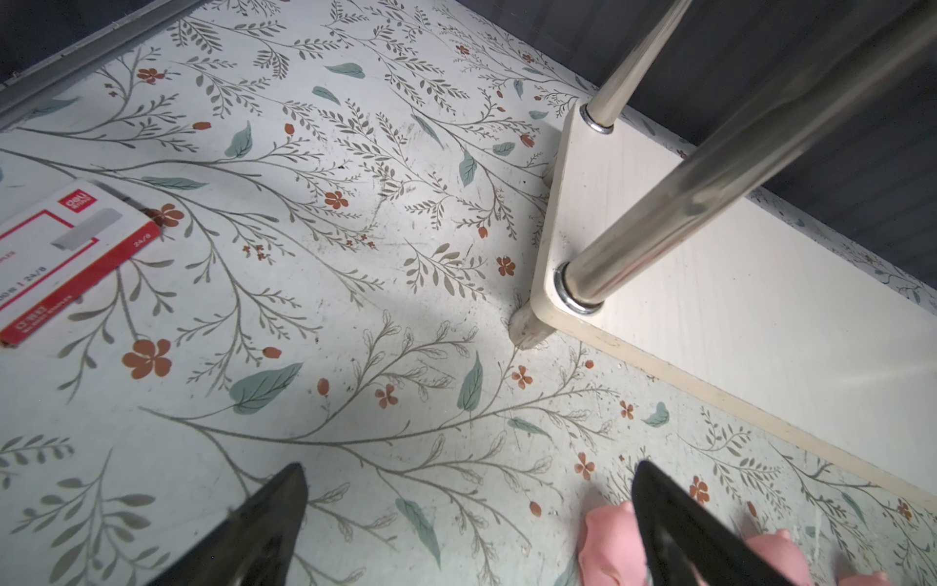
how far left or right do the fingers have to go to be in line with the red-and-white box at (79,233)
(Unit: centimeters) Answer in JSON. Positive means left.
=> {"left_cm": 18.0}
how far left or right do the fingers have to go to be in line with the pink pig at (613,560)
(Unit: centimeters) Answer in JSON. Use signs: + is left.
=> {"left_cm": -7.3}
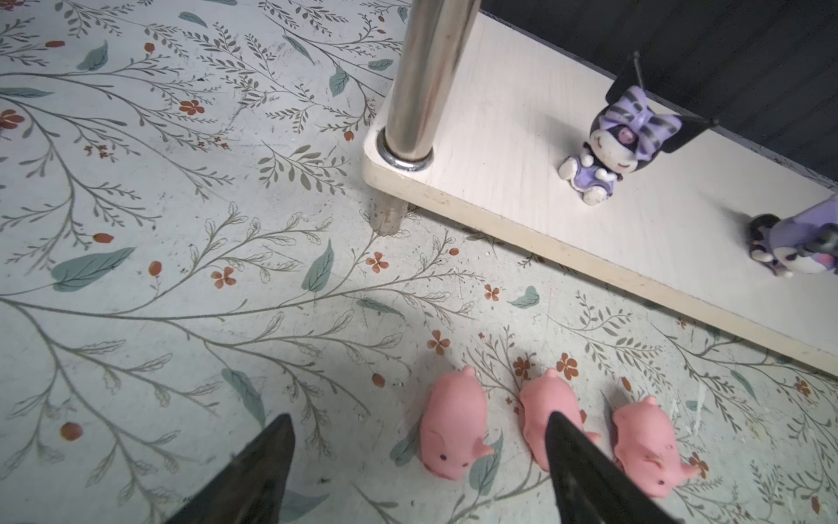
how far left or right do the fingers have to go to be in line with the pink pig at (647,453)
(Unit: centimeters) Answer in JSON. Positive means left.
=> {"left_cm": -12.9}
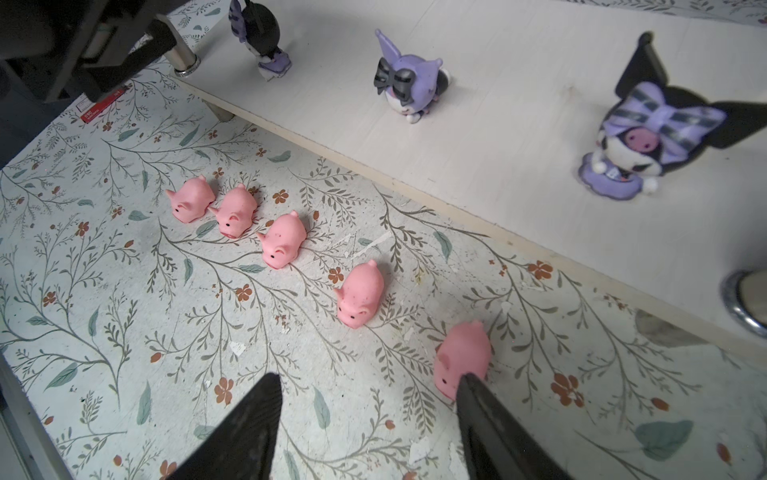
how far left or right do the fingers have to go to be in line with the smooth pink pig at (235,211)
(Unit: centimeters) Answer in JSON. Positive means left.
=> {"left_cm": 12.4}
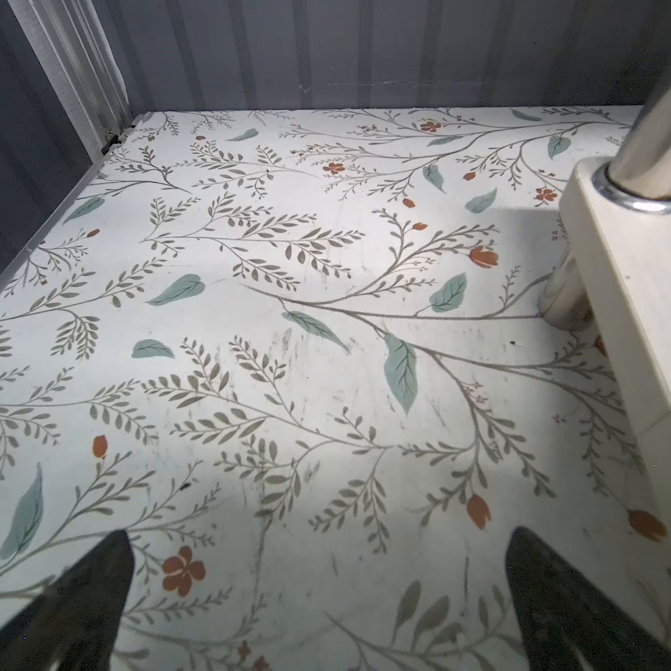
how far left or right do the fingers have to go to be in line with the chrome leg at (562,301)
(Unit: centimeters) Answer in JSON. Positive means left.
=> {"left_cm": -11.6}
